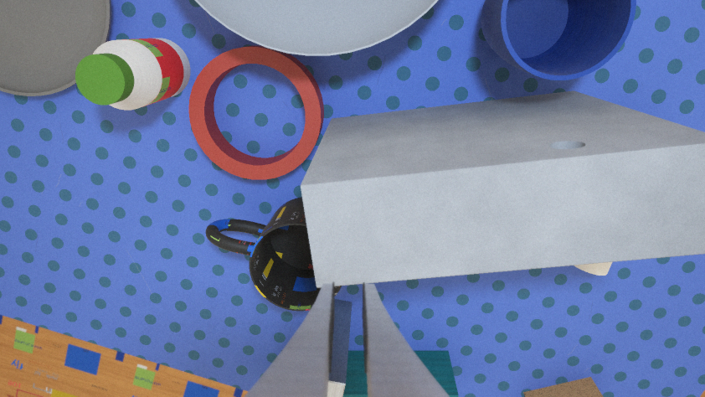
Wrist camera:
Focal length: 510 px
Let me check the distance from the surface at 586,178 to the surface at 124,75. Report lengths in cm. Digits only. 26.1
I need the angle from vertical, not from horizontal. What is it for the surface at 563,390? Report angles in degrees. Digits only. 0
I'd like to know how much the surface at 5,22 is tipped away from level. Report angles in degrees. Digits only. 0
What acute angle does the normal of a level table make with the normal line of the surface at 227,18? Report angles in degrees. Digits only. 78
